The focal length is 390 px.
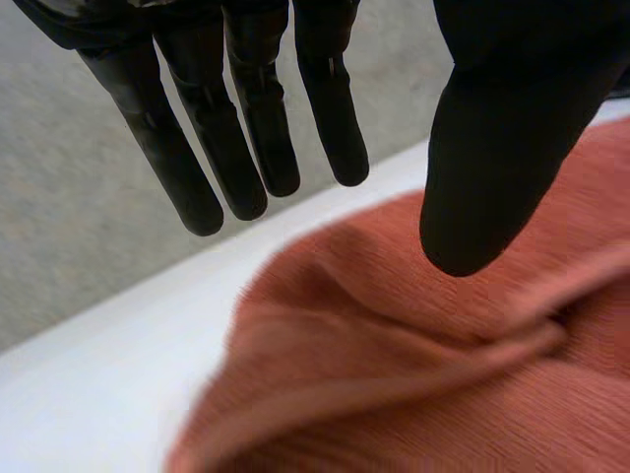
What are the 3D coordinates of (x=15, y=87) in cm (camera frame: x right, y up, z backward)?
(-40.0, 20.3, -51.0)

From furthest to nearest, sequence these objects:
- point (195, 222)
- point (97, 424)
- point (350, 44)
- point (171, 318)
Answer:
1. point (350, 44)
2. point (171, 318)
3. point (97, 424)
4. point (195, 222)

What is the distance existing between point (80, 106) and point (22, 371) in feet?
1.17

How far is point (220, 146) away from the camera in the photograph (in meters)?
0.13

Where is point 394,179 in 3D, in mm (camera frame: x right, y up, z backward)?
(113, 87, -560)

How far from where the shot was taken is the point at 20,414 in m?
0.32

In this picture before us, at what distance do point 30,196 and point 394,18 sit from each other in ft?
2.24

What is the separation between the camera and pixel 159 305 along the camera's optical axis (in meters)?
0.44

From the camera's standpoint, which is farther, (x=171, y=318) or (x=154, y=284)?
(x=154, y=284)

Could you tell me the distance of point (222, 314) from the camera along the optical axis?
1.132 ft

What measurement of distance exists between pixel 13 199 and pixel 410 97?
0.69m

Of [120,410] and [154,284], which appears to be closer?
[120,410]

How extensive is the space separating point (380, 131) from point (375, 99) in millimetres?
61

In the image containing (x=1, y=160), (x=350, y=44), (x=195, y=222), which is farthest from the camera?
(x=350, y=44)

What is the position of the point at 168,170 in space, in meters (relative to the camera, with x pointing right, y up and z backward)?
(-0.046, 0.022, -0.122)

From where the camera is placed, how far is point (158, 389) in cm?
26.5

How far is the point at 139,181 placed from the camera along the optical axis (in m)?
0.59

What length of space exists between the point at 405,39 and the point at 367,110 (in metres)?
0.16

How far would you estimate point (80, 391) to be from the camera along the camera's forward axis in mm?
312

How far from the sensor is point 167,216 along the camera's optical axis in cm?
61.0

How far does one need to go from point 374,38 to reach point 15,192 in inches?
25.07

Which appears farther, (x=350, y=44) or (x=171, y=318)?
(x=350, y=44)

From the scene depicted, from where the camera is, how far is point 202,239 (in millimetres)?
636
